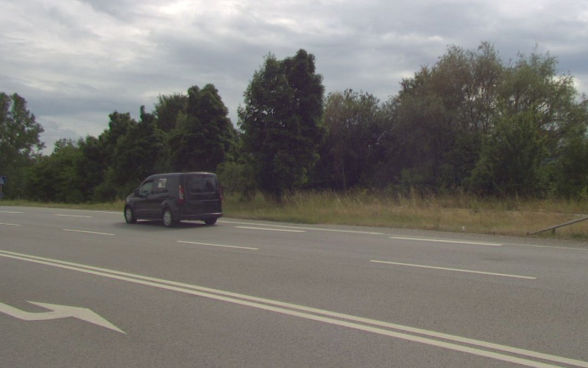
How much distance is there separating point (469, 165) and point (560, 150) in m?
5.05

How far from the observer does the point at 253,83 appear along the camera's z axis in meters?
28.5

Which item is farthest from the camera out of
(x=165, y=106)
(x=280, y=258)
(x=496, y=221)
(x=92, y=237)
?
(x=165, y=106)

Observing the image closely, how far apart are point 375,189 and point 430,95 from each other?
23.0 ft

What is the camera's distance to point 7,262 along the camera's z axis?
10.9 metres

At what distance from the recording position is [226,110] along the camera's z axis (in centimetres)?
3819

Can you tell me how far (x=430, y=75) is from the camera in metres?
40.1

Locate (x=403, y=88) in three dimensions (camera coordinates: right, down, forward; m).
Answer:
(8.42, -7.12, 40.50)

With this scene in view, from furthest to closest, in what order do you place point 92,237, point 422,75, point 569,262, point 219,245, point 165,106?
1. point 165,106
2. point 422,75
3. point 92,237
4. point 219,245
5. point 569,262

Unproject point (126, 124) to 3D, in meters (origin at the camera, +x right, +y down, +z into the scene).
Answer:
(-16.55, -5.76, 54.45)

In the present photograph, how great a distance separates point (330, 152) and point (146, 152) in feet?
56.4

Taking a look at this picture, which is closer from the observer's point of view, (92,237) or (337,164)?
(92,237)

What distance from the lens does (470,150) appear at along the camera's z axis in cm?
3073

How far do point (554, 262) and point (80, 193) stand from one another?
51155 mm

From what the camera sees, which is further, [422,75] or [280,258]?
[422,75]

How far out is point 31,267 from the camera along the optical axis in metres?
10.2

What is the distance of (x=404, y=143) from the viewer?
3472 cm

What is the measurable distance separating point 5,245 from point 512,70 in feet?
101

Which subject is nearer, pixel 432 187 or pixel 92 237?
pixel 92 237

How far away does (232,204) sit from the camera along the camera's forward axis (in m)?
16.8

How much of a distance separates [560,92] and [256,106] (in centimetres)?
1852

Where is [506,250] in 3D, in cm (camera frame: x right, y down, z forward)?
(440, 134, 1087)

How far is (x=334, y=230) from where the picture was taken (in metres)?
16.7
